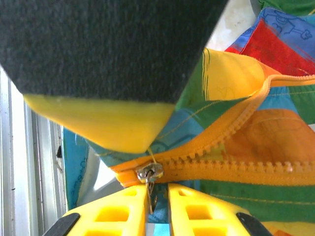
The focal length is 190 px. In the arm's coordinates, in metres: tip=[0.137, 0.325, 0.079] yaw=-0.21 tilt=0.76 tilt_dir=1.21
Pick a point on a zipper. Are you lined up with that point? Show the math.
Zipper: pixel (221, 166)
Going straight down, the gripper lands at: (159, 192)
Error right in the picture ≈ 0.029 m
Error up in the picture ≈ 0.012 m
Picture right, in the arm's axes = (cos(yaw), sin(yaw)) = (cos(-0.21), sin(-0.21)) = (0.978, -0.208)
Picture up, in the arm's axes = (-sin(yaw), cos(yaw)) = (0.208, 0.978)
Move = error right × picture right + error up × picture up = 0.029 × (0.978, -0.208) + 0.012 × (0.208, 0.978) = (0.031, 0.006) m
Goal = tip + move = (0.137, 0.325) + (0.031, 0.006) = (0.168, 0.331) m
Length of the move = √(0.031² + 0.006²) = 0.032 m
Lined up (within 0.02 m)? 0.032 ≥ 0.02, so no
